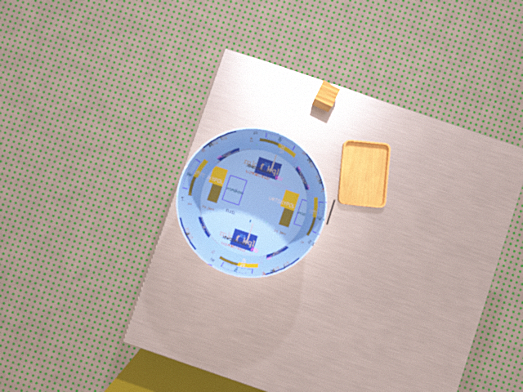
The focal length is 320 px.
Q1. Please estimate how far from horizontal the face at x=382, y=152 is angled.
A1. 2°

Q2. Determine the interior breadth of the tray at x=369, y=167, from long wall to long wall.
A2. 9.4 centimeters

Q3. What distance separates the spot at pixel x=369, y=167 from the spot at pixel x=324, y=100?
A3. 17.5 centimeters

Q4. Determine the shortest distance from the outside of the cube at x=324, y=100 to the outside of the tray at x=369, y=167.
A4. 7.5 centimeters

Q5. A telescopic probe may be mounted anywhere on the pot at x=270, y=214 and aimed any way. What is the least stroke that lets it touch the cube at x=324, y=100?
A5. 12.9 centimeters

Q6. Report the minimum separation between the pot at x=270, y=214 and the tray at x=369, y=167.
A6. 6.3 centimeters

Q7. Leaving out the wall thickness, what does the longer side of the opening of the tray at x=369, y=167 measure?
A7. 13.4 centimeters

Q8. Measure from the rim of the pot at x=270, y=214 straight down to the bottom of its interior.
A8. 14.9 centimeters

